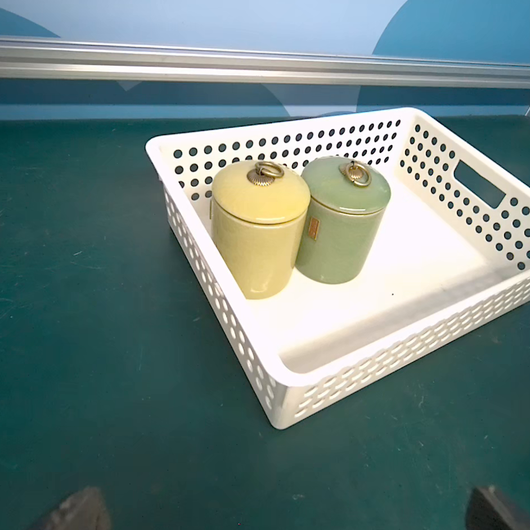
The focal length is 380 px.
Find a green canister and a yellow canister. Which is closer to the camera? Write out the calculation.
Green canister: pixel (349, 187), depth ≈ 30.6 cm
Yellow canister: pixel (259, 205), depth ≈ 27.6 cm
Comparison: 27.6 < 30.6
Closer to the camera: yellow canister
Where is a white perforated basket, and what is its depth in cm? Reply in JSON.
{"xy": [319, 339], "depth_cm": 31.5}
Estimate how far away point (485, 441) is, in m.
0.282
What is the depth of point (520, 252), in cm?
39.5
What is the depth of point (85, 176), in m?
0.403
